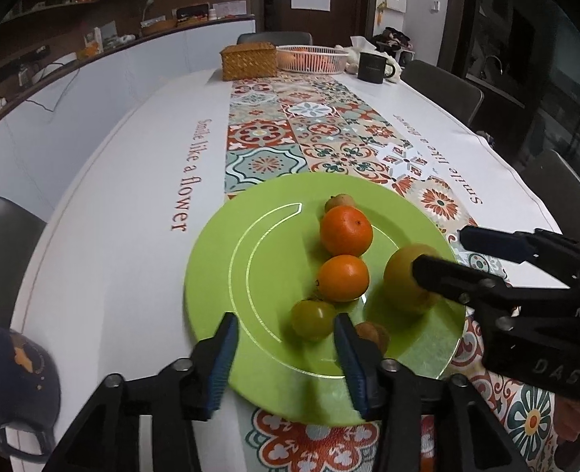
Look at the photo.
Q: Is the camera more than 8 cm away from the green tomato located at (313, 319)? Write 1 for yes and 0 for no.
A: 1
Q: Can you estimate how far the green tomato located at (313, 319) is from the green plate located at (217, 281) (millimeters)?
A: 74 mm
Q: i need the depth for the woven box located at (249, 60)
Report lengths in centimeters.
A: 55.4 cm
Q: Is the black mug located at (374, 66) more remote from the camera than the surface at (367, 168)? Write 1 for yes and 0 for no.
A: 1
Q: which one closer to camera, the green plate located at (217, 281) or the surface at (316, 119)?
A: the green plate located at (217, 281)
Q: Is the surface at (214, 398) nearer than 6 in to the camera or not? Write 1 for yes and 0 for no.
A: 1
